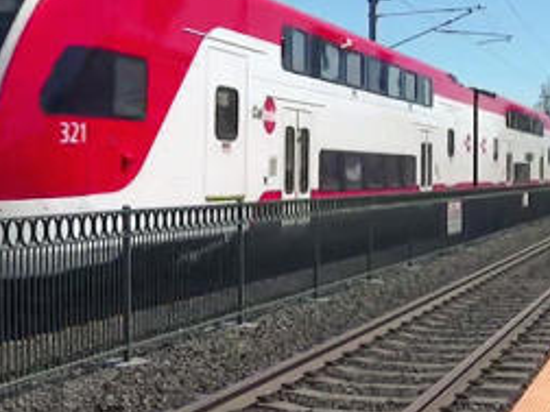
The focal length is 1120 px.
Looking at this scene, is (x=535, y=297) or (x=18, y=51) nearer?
(x=18, y=51)

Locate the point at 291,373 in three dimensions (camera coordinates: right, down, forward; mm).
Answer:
(136, 1339, 9025)

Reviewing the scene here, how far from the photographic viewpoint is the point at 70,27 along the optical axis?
436 inches

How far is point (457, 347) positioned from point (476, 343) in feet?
0.90

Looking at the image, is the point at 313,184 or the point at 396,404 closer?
the point at 396,404

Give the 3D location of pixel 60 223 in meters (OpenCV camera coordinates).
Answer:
(-1.64, 0.13, 8.76)

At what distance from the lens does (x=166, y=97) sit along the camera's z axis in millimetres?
12435

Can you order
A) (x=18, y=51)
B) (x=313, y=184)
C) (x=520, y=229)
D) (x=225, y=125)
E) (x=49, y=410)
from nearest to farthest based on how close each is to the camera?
(x=49, y=410)
(x=18, y=51)
(x=225, y=125)
(x=313, y=184)
(x=520, y=229)

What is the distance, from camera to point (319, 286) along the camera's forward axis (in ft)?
47.2

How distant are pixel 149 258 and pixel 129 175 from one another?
6.36ft

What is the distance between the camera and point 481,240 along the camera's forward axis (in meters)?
24.9

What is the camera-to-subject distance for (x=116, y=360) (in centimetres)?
964

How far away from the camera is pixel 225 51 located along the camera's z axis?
13994mm

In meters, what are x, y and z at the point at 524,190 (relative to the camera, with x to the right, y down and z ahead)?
(6.77, -0.41, 30.01)

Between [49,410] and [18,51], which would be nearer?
[49,410]

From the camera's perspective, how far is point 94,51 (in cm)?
1123

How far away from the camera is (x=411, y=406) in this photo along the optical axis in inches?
304

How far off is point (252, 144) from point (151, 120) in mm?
2813

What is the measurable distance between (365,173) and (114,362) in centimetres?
1092

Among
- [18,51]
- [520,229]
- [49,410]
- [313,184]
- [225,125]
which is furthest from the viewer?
[520,229]

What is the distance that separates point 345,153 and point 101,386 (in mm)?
10720

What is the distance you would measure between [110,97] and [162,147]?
1.17 m

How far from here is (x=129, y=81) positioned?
11.7m
